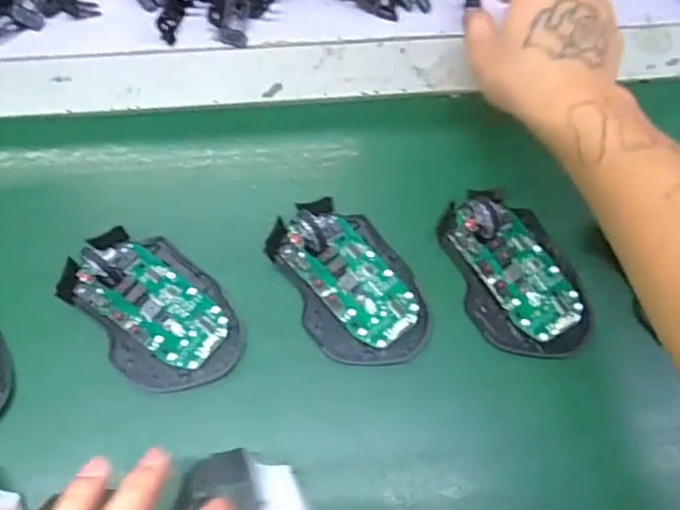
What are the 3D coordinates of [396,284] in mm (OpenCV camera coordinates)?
(35, 19, 360)

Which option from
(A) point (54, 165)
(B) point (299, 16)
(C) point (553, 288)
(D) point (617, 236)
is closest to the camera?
(D) point (617, 236)

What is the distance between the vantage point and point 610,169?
0.938ft

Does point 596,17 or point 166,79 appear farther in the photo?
point 166,79

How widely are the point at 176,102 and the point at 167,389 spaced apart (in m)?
0.206

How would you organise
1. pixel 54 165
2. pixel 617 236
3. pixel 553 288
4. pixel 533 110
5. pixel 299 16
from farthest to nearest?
pixel 299 16, pixel 54 165, pixel 553 288, pixel 533 110, pixel 617 236

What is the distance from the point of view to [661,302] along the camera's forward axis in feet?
0.869

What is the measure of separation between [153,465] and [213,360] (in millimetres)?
77

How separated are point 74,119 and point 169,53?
0.276 ft

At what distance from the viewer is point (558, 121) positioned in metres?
0.312

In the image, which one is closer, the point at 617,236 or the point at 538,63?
the point at 617,236

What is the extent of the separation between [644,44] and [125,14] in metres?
0.401

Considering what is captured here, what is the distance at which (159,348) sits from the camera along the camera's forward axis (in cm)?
34.3

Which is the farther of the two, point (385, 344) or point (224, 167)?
point (224, 167)

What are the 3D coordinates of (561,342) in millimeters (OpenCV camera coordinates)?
(134, 53, 350)

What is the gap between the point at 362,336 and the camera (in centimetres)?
34.8

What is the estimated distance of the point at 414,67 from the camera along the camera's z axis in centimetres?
44.4

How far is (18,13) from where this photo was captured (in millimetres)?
444

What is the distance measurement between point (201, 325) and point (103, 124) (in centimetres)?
17.3

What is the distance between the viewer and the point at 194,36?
0.446 meters

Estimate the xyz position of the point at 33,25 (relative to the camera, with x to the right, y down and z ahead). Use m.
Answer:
(-0.228, -0.171, 0.448)

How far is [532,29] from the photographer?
12.95 inches

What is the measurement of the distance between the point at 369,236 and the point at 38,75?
0.881 ft
